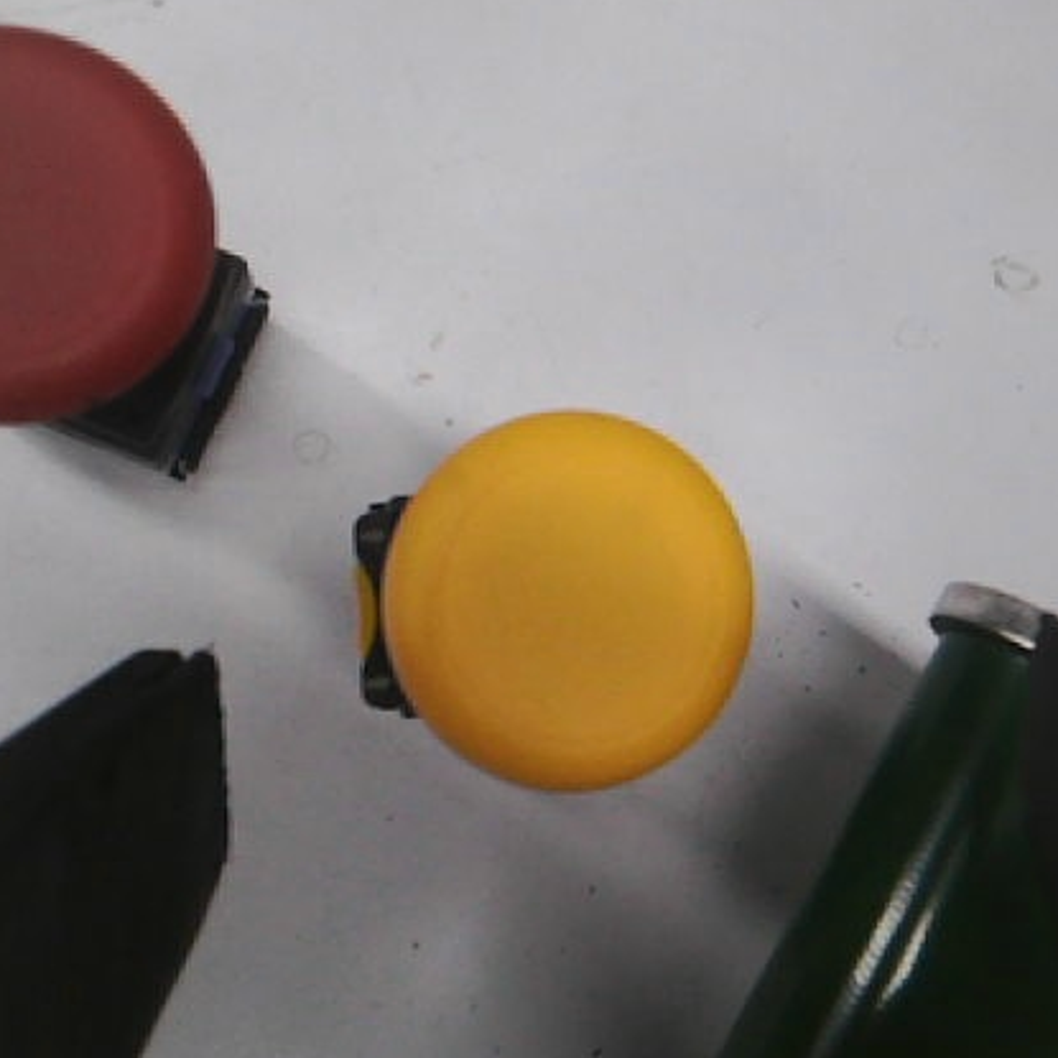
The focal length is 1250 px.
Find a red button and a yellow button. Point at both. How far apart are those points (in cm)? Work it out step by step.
Red button: at (14, 202), depth ≈ 11.9 cm
Yellow button: at (567, 572), depth ≈ 12.7 cm
Difference in the image plane ≈ 6.3 cm
Depth difference = 12.7 - 11.9 = 0.8 cm
Straight-line distance = sqrt(difference in the image plane^2 + depth difference^2) = sqrt(6.3^2 + 0.8^2) = 6.4 cm
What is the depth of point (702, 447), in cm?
21.1
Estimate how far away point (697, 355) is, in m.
0.213
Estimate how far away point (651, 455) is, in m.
0.131
